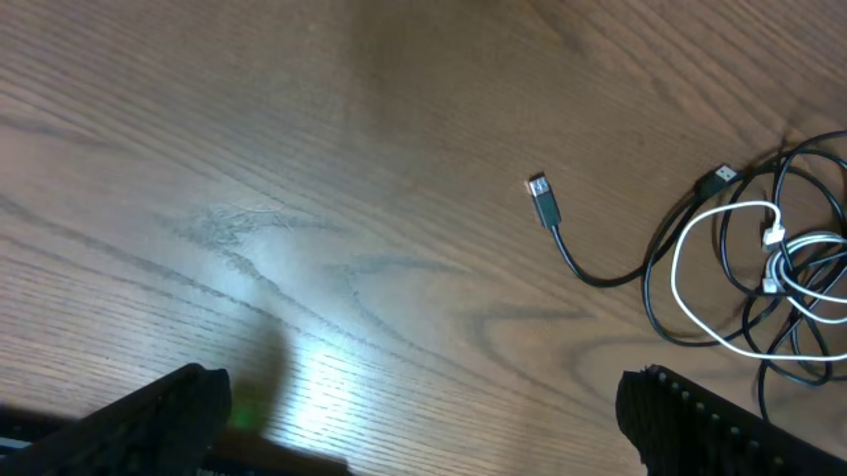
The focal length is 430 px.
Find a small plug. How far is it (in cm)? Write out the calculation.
Pixel: (539, 189)
Edge pixels: (534, 176), (554, 225)
Size in pixels = sqrt((554 - 534)^2 + (225 - 176)^2) = 53 px
Real size: about 4.2 cm
Distance = focal length * real size / size in pixels = 430 * 4.2 / 53 = 34.1 cm
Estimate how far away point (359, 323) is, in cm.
33.0
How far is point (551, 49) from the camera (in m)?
0.309
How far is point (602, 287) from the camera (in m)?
0.362
